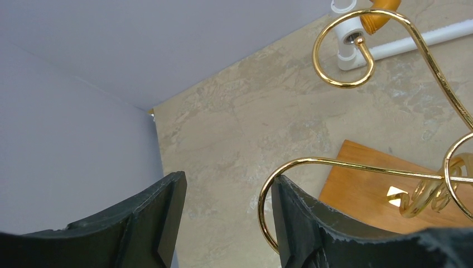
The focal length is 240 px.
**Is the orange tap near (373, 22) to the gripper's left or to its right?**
Right.

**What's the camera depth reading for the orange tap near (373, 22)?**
0.191 m.

